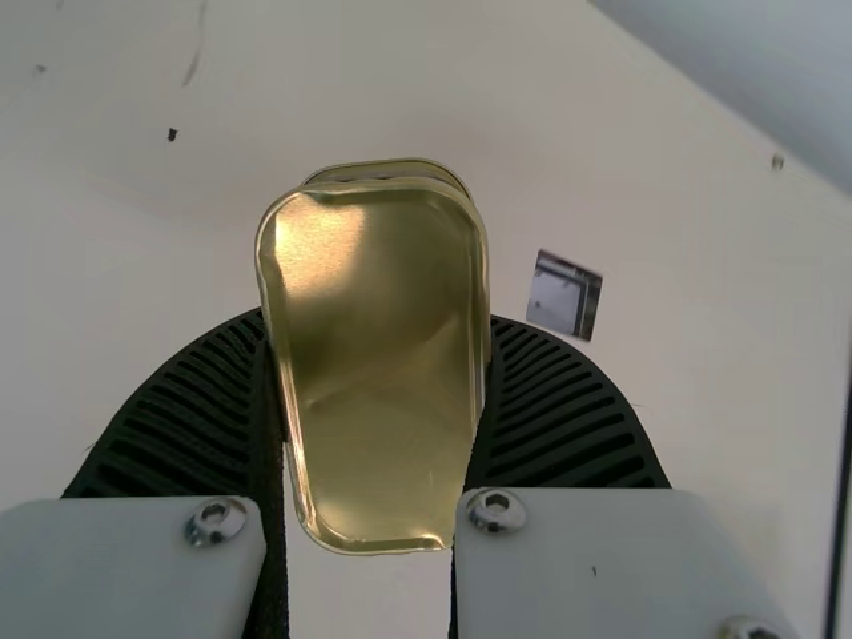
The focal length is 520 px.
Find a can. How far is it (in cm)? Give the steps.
Pixel: (370, 253)
Edge pixels: (274, 360), (489, 352)
Size in the image = sqrt((489 - 274)**2 + (360 - 352)**2) = 215 px
True size ~ 4.7 cm
Distance from the camera = focal length * true size / size in the image = 520 * 4.7 / 215 = 11.4 cm
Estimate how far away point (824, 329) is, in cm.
52.8
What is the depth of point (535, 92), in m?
0.366
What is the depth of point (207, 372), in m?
0.103
